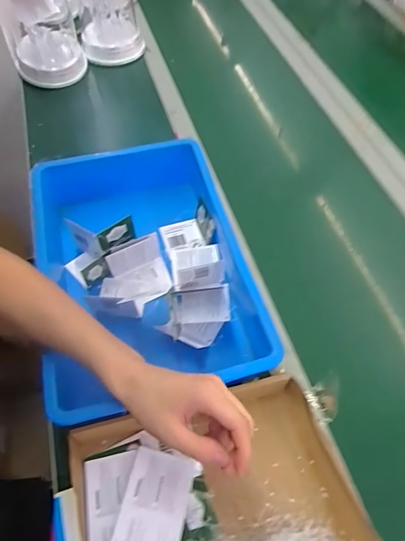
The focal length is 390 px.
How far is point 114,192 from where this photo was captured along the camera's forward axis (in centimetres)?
70.1

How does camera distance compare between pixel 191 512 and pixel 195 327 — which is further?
pixel 195 327

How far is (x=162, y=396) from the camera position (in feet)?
1.165

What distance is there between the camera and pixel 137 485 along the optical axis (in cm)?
44.0

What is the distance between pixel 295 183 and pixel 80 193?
1517mm

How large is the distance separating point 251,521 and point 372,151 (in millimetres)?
705

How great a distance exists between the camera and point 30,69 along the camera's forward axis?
0.845 metres

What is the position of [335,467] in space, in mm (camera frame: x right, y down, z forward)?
(153, 226, 449)

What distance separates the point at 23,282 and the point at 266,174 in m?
1.664

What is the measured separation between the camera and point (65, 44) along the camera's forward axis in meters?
0.877

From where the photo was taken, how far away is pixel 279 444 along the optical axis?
0.479 meters

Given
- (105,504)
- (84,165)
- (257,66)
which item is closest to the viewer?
(105,504)

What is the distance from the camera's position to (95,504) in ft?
1.428

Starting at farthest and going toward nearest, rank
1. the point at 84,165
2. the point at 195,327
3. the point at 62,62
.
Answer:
the point at 62,62
the point at 84,165
the point at 195,327

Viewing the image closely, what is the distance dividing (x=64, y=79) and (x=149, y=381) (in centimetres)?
78.6

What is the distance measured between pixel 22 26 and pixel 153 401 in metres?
0.869

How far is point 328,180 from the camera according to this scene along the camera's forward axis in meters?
1.883

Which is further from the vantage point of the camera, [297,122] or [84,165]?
[297,122]

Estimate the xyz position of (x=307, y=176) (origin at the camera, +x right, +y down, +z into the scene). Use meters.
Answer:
(0.525, -0.469, 1.949)

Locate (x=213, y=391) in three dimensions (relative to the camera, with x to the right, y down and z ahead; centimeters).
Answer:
(1.0, 11.0, 35.3)

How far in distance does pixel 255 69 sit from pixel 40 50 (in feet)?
3.889

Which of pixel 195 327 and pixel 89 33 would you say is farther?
pixel 89 33

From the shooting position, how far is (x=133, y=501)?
1.408ft
